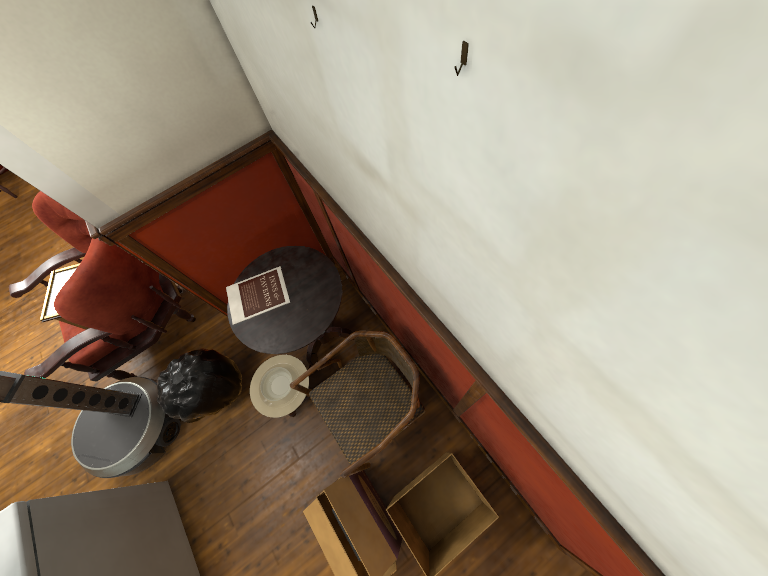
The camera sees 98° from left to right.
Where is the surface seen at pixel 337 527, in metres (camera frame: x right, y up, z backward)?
(-0.211, -1.085, -1.504)

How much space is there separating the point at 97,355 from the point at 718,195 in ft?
8.835

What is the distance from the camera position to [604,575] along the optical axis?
46.83 inches

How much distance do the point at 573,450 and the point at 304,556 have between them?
5.629ft

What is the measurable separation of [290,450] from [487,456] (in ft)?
3.765

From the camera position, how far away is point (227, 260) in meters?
1.867

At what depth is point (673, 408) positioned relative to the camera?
1.260 ft

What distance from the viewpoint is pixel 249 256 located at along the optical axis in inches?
76.64

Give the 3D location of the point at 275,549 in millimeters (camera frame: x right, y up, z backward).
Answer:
(-588, -1417, -1799)

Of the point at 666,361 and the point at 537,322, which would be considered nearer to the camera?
the point at 666,361

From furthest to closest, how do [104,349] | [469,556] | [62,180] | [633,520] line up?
[104,349], [469,556], [62,180], [633,520]

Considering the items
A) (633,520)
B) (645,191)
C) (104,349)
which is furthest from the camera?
(104,349)

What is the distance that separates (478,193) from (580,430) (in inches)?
19.98

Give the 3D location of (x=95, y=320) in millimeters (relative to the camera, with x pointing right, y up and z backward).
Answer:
(-1425, -161, -1640)

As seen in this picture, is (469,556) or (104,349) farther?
(104,349)

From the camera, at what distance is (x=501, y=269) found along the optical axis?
524mm

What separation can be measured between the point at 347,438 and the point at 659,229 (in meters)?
1.585

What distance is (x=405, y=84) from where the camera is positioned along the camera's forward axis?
44.5 cm

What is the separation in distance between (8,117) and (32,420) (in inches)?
91.20

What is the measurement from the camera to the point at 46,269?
202.5 centimetres

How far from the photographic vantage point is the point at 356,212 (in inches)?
43.14

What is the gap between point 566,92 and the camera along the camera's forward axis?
26.8cm

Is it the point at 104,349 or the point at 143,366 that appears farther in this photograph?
the point at 143,366
